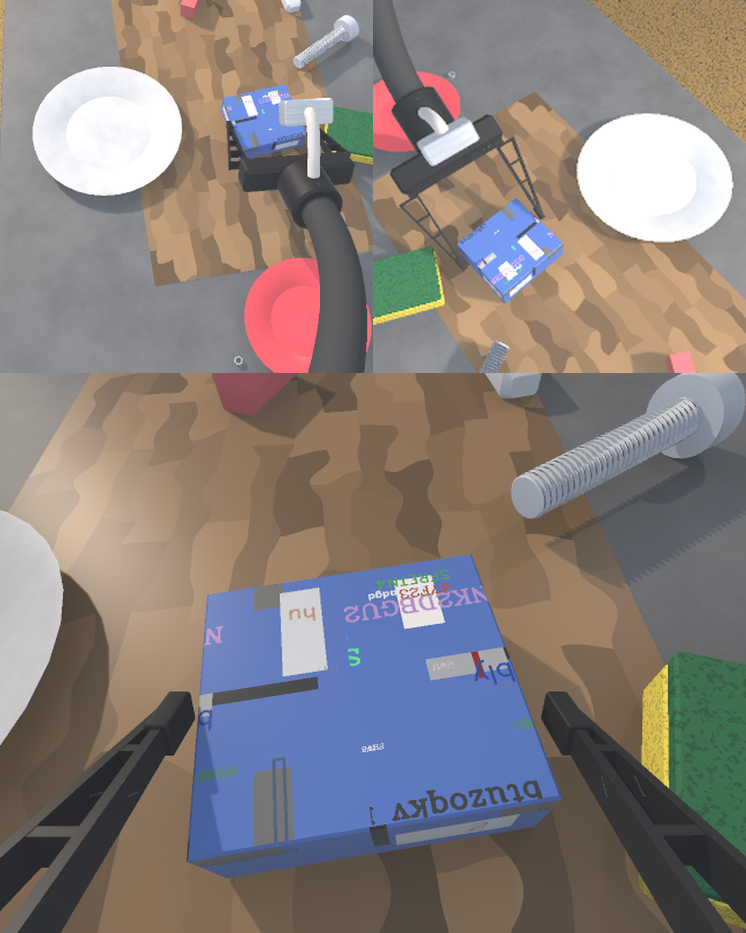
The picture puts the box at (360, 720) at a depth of 0.13 metres.
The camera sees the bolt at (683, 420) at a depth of 0.21 metres.
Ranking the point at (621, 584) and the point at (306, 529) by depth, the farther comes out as the point at (306, 529).
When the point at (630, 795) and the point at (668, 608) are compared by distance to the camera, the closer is the point at (630, 795).
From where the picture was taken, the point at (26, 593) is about 0.19 metres away.
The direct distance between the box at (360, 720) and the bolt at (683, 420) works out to 0.21 metres.
